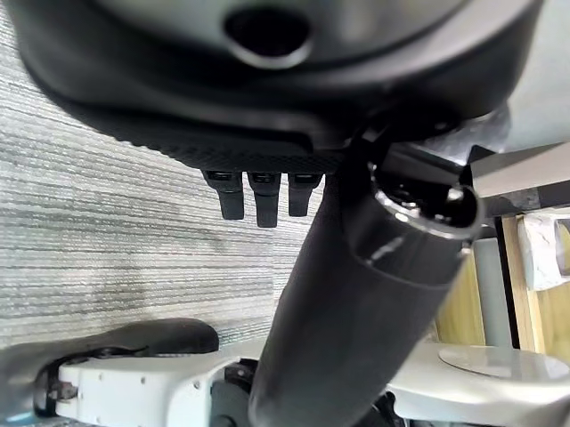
more distant: the point at [345, 359] or the point at [540, 299]: point at [540, 299]
Euclidean the point at [519, 253]–the point at [540, 299] (centimeters): 4.8
direct distance the point at [542, 189]–the point at [345, 359] (centimeters): 30.9
distance camera to the point at [542, 189] (centimeters): 26.2
